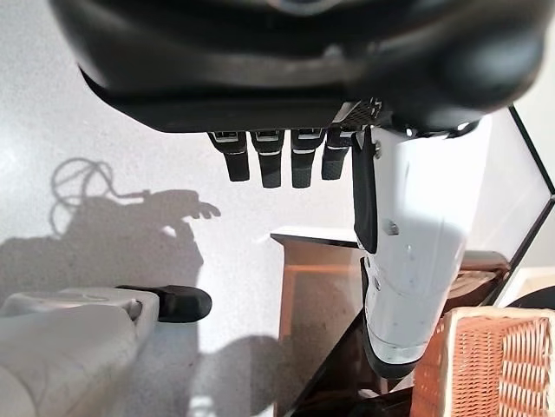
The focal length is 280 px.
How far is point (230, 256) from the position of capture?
1.977 ft

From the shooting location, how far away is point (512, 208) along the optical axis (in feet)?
4.020

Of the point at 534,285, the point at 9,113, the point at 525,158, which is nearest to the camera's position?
the point at 9,113

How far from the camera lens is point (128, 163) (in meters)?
0.553

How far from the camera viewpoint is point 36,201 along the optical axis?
47.7 centimetres

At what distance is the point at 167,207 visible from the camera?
1.867 ft

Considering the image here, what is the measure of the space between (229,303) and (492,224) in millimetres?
1101

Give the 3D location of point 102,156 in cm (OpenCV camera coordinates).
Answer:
(-34.7, -8.9, 53.5)

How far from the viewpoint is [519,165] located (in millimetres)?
1334

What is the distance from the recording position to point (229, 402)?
21.28 inches

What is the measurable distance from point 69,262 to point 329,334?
537 mm

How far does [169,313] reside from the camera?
487 millimetres

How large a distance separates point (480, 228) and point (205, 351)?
1073 mm

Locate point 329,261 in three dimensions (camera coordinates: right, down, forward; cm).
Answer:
(11.0, 14.0, 69.2)

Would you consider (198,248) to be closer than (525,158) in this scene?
Yes

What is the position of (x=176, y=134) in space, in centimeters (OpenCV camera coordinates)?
(-23.5, -15.0, 60.7)

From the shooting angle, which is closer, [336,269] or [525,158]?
[336,269]

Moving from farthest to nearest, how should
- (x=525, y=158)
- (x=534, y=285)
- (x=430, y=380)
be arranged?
(x=525, y=158) → (x=534, y=285) → (x=430, y=380)

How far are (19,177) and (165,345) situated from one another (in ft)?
1.255

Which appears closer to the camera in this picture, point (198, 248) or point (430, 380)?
point (430, 380)

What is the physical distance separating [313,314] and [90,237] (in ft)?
1.561

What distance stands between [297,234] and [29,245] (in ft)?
1.652

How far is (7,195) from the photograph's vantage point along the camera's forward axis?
1.513ft
